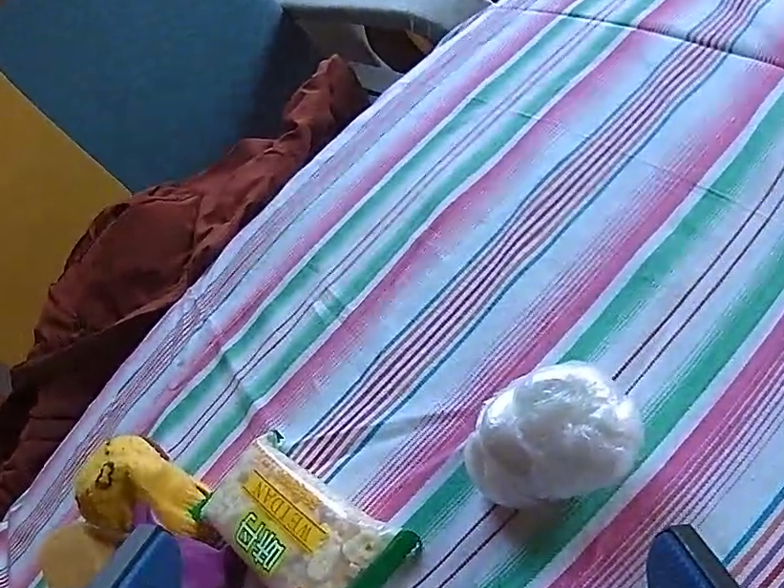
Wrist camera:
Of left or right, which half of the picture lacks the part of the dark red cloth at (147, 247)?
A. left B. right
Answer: B
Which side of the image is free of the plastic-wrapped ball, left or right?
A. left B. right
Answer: A
